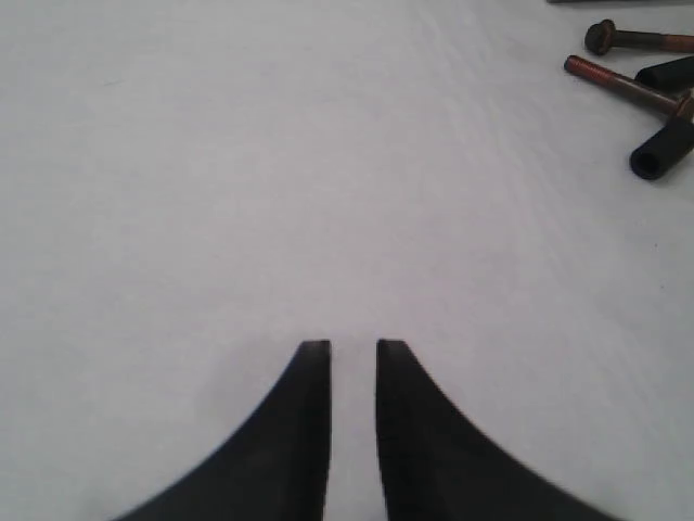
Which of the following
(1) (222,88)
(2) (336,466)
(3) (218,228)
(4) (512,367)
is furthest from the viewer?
(1) (222,88)

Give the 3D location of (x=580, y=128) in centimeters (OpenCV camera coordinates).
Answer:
(12.1, -5.7, 28.1)

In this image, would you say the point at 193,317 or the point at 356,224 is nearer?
the point at 193,317

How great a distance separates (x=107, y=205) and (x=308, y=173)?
9.0 cm

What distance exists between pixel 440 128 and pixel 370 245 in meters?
0.086

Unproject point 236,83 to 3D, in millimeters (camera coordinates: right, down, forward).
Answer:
(-60, -84, 293)

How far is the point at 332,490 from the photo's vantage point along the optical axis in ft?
0.561

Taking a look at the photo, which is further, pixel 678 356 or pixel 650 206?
pixel 650 206

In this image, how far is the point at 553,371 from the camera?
19.8 cm

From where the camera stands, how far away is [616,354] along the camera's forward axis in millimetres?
204

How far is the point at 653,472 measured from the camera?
0.584ft

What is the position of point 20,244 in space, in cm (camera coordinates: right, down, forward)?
(-13.5, 0.3, 22.3)

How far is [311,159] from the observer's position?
0.260 metres

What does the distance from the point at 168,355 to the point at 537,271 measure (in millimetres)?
150

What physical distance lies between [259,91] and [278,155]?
5.0cm

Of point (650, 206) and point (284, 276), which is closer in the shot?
point (284, 276)

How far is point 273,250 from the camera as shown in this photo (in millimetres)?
227

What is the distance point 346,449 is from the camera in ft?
0.586

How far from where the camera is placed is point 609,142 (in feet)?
0.904

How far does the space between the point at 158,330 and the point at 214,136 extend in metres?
0.107

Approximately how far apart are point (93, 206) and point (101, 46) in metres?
0.121

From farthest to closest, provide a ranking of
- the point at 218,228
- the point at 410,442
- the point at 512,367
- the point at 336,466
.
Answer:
the point at 218,228 > the point at 512,367 > the point at 336,466 > the point at 410,442

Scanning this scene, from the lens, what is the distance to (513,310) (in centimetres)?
21.3
